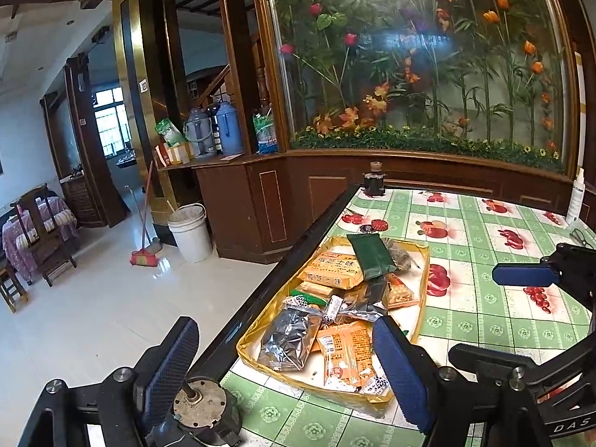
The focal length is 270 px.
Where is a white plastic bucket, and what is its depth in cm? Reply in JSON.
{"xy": [185, 222], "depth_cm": 188.5}
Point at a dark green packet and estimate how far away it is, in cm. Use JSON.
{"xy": [373, 257], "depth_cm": 36.0}
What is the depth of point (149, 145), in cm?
188.7
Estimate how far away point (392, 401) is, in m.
0.24
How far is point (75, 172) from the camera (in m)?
3.13
